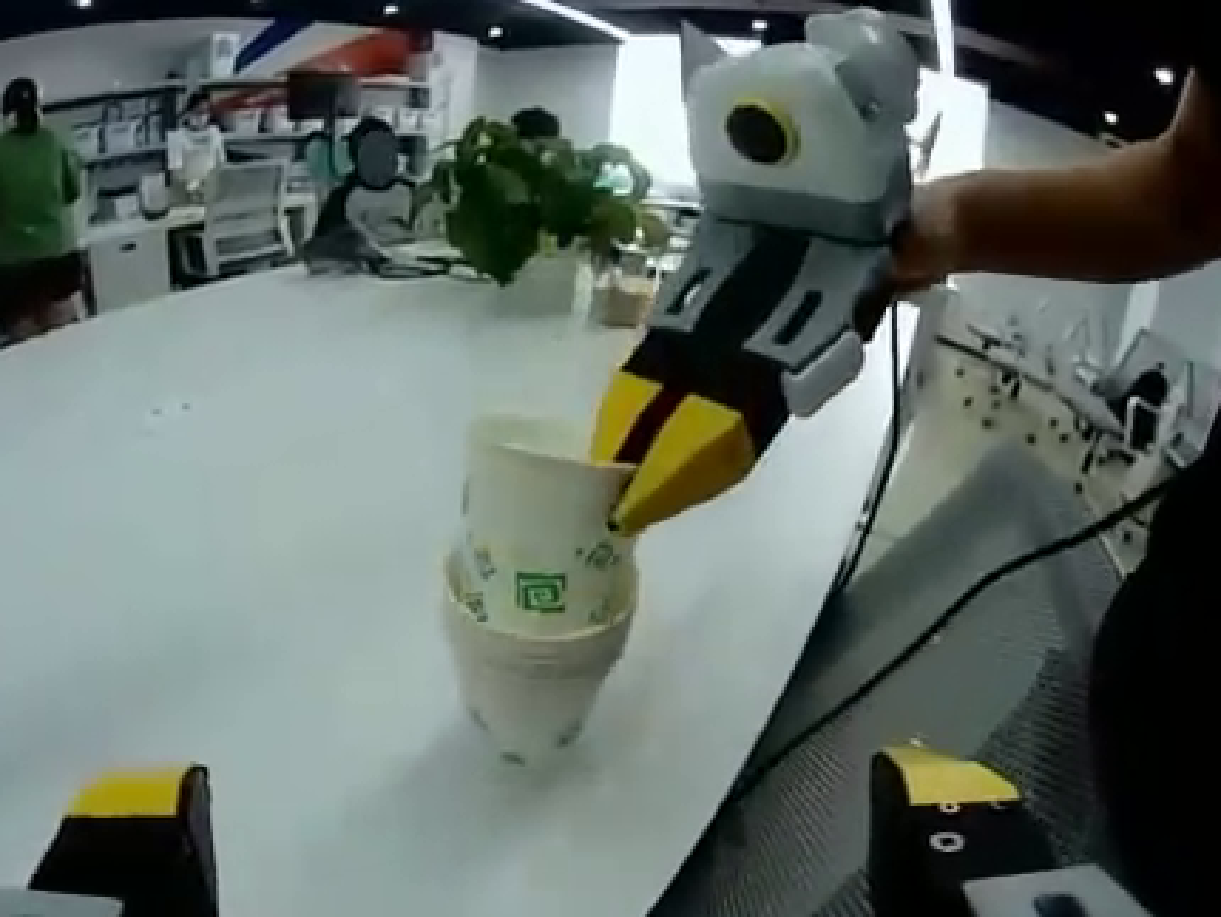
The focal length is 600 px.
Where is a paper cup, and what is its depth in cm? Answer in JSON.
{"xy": [543, 552], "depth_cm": 18.7}
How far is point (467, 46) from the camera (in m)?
5.505
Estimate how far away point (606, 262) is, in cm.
87.8
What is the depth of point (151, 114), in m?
3.629
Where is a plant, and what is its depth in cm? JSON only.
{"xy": [518, 197], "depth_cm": 76.2}
